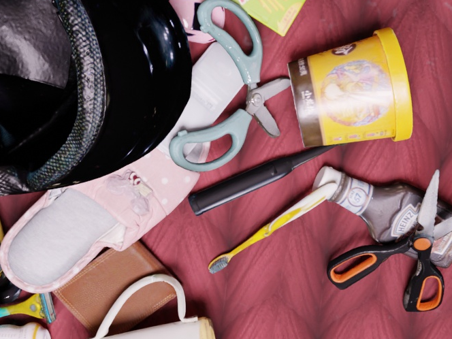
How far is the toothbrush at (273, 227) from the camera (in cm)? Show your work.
Opposite edges: (208, 269), (338, 184)
Actual size parallel to the image plane ≈ 18.2 cm
Size in pixels = √((338 - 208)² + (269 - 184)²) = 155 px
Focal length ≈ 620 px
Distance = focal length × actual size / size in pixels = 620 × 18.2 / 155 = 72.8 cm
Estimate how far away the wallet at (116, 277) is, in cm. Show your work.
Opposite edges: (80, 323), (158, 259)
Actual size parallel to the image plane ≈ 12.1 cm
Size in pixels = √((158 - 80)² + (323 - 259)²) = 101 px
Distance = focal length × actual size / size in pixels = 620 × 12.1 / 101 = 74.3 cm
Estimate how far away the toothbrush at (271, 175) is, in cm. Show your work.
Opposite edges: (191, 208), (332, 145)
Actual size parallel to the image plane ≈ 18.0 cm
Size in pixels = √((332 - 191)² + (208 - 145)²) = 154 px
Distance = focal length × actual size / size in pixels = 620 × 18.0 / 154 = 72.5 cm
